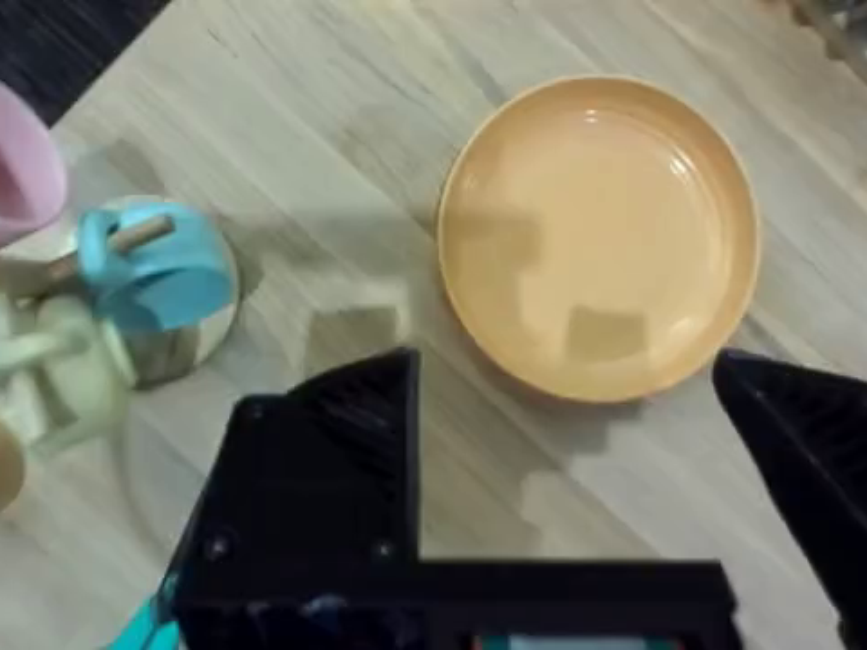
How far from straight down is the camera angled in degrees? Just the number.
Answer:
4
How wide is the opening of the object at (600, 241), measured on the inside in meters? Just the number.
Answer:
0.170
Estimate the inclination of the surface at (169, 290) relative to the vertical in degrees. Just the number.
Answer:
42
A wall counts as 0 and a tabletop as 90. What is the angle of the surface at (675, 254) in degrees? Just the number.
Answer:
89
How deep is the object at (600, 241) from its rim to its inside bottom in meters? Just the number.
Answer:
0.018
